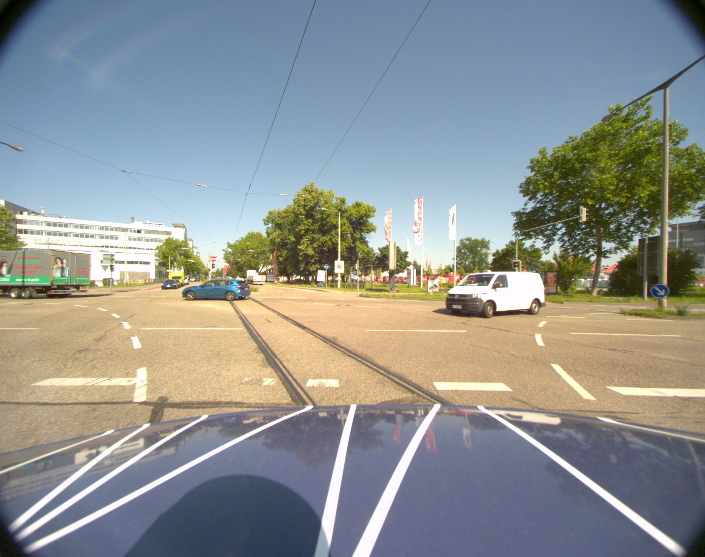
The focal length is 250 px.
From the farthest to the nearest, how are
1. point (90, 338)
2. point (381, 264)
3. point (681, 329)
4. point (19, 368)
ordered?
1. point (381, 264)
2. point (681, 329)
3. point (90, 338)
4. point (19, 368)

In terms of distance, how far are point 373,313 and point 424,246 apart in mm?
25843

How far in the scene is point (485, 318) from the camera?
1014 cm

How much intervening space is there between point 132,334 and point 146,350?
233 cm

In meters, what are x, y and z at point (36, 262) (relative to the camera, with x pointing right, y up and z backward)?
(-23.85, 1.38, -18.61)

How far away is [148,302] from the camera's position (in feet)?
52.4

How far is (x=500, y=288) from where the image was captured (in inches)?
406

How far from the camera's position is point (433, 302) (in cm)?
1898

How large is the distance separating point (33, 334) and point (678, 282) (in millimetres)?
45613

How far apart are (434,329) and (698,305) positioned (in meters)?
22.6

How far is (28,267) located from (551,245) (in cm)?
4246

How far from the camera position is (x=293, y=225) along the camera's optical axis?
246 feet

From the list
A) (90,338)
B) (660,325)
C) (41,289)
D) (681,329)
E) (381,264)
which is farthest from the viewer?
(381,264)

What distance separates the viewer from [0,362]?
4.94 m

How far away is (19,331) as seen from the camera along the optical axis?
7563 millimetres

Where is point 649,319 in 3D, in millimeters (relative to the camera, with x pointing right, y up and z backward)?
(12393, -1599, -10388)

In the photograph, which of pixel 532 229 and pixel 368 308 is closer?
pixel 368 308

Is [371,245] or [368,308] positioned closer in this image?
[368,308]

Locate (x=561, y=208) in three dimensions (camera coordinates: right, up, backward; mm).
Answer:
(17567, 6129, -20924)

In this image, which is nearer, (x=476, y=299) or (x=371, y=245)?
(x=476, y=299)

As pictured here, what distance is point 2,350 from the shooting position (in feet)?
18.8

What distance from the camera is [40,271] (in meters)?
18.5

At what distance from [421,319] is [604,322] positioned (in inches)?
299
